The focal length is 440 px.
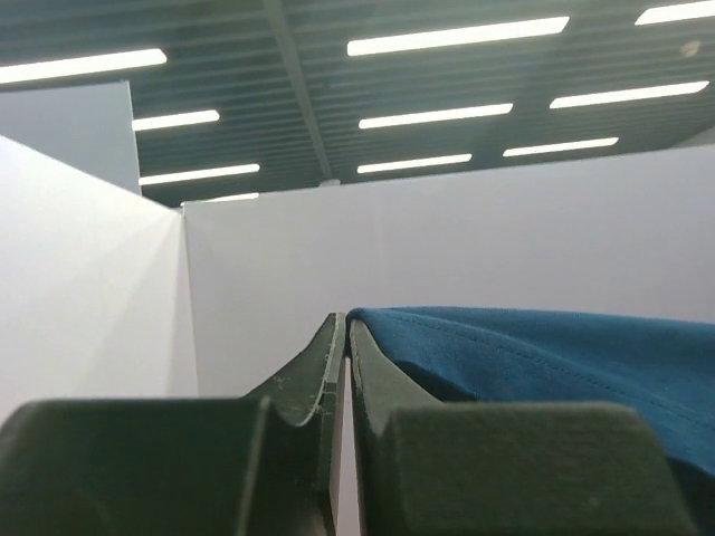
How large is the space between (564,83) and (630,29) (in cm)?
45.6

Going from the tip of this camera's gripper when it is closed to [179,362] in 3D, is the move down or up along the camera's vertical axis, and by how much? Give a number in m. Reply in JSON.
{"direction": "down", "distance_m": 0.115}

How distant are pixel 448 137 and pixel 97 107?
9.901ft

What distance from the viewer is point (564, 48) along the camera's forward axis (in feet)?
8.108

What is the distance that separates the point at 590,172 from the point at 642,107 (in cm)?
309.1

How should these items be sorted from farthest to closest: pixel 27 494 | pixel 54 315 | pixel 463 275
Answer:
pixel 463 275 > pixel 54 315 > pixel 27 494

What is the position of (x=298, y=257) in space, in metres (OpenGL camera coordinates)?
(-0.078, 0.023, -0.690)

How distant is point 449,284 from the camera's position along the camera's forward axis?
686mm

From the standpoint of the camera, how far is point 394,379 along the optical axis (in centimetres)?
9.0

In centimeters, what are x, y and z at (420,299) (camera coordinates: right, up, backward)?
(11.2, -4.3, -68.5)

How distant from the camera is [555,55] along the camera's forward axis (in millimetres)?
2521

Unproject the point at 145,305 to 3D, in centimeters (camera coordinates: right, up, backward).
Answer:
(-26.5, -4.4, -57.0)

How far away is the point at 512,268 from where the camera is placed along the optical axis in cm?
68.7

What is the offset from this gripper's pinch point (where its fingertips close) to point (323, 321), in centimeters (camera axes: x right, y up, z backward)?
(-3.8, -5.8, -53.6)

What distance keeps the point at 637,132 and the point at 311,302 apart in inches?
146.15

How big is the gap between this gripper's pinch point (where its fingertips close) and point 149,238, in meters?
0.526

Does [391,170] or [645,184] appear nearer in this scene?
[645,184]

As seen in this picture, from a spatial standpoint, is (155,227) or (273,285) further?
(273,285)

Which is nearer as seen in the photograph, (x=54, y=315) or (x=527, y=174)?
(x=54, y=315)

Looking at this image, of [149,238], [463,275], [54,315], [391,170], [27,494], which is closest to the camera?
[27,494]

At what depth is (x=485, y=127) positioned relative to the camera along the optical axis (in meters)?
3.221

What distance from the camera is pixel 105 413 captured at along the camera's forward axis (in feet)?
0.108

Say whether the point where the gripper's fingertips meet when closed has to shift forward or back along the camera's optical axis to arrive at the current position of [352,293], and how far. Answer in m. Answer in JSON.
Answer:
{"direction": "forward", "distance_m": 0.537}

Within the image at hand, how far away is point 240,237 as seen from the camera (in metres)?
0.692

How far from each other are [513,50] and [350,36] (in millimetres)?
943

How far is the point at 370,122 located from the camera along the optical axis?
307.8 cm

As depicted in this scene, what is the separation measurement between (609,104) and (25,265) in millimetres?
3536
